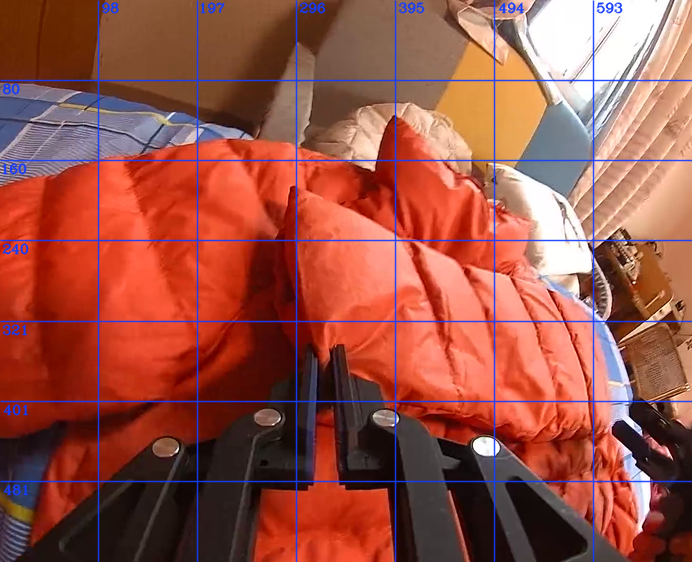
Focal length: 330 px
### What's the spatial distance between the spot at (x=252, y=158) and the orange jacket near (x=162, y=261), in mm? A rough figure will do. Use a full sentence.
The distance from the spot at (x=252, y=158) to the orange jacket near (x=162, y=261) is 116 millimeters.

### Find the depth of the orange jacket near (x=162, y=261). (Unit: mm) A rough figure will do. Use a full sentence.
The range from the camera to the orange jacket near (x=162, y=261) is 147 millimeters.

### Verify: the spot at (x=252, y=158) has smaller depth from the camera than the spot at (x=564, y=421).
No

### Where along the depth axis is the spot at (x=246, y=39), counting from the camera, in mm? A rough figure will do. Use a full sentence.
The spot at (x=246, y=39) is at a depth of 910 millimeters.

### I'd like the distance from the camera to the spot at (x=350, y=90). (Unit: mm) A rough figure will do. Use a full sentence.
From where the picture was taken, the spot at (x=350, y=90) is about 784 millimeters away.

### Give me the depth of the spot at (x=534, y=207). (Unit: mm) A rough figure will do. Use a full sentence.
The photo places the spot at (x=534, y=207) at a depth of 743 millimeters.

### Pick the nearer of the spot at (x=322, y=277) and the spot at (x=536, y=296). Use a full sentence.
Between the spot at (x=322, y=277) and the spot at (x=536, y=296), the one more in the foreground is the spot at (x=322, y=277).

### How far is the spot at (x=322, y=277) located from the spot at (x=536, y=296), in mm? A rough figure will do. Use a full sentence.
The straight-line distance between the spot at (x=322, y=277) and the spot at (x=536, y=296) is 180 millimeters.

